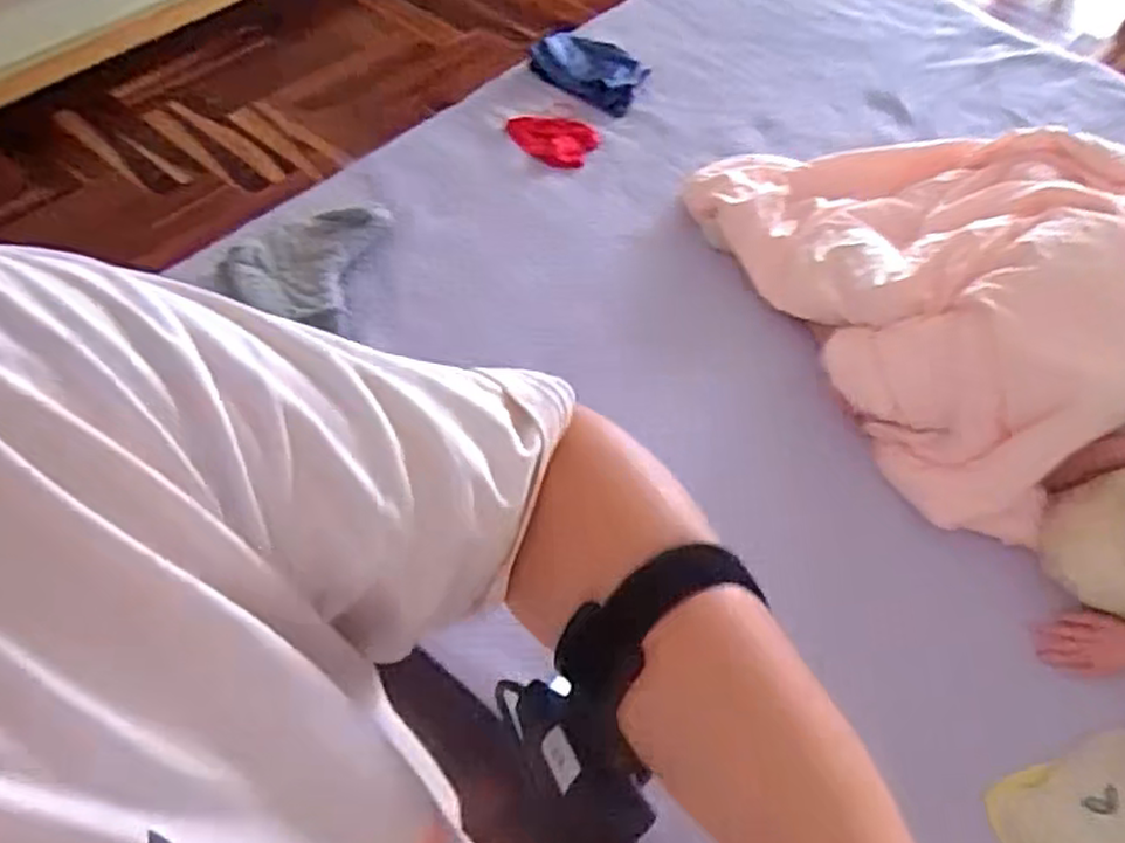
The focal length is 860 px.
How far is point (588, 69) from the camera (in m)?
1.804
